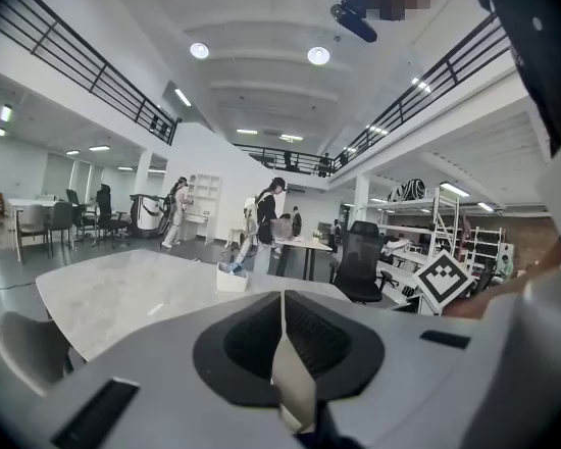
Q1. Estimate how far from the lens the spot at pixel (283,126) is. Round it.
A1. 676 cm

Q2. What is the distance between the camera and the spot at pixel (225,134)? Round it.
A2. 739 cm

Q3. What's the camera depth reading for the spot at pixel (191,231)? Round it.
A3. 400 cm

Q4. The spot at pixel (405,193) is it farther from camera than the spot at pixel (188,213)?
A4. no

Q5. Depth to the spot at pixel (148,229), please. Round it.
A5. 308 cm

Q6. how far the spot at pixel (191,231) from the spot at pixel (148,229)
Round it.
A6. 116 cm

Q7. Could you estimate how far the spot at pixel (232,222) is from the camera? Round it.
A7. 408 cm

